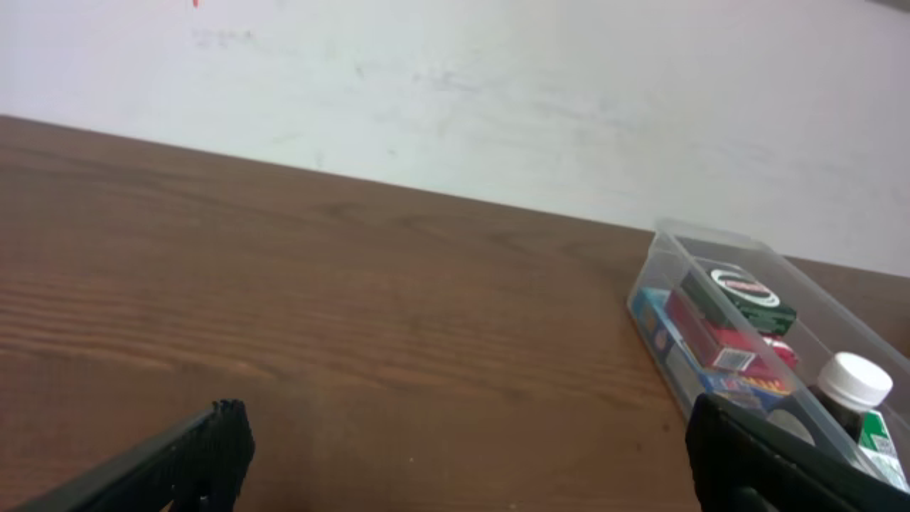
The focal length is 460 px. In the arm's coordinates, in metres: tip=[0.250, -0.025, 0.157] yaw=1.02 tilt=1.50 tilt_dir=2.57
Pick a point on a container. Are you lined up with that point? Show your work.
Container: at (680, 332)
Spot straight below the gripper: below the image
Gap right in the image ≈ 0.239 m
Gap up in the image ≈ 0.251 m
Image right, in the arm's axes = (cos(yaw), sin(yaw)) = (cos(1.02), sin(1.02)) = (0.523, 0.852)
Image up, in the arm's axes = (-sin(yaw), cos(yaw)) = (-0.852, 0.523)
Move = gap right × image right + gap up × image up = 0.239 × (0.523, 0.852) + 0.251 × (-0.852, 0.523) = (-0.089, 0.335) m
Target = tip + move = (0.250, -0.025) + (-0.089, 0.335) = (0.161, 0.310) m
Length of the move = √((-0.089)² + 0.335²) = 0.347 m
Lined up (within 0.02 m)? 0.347 ≥ 0.02, so no
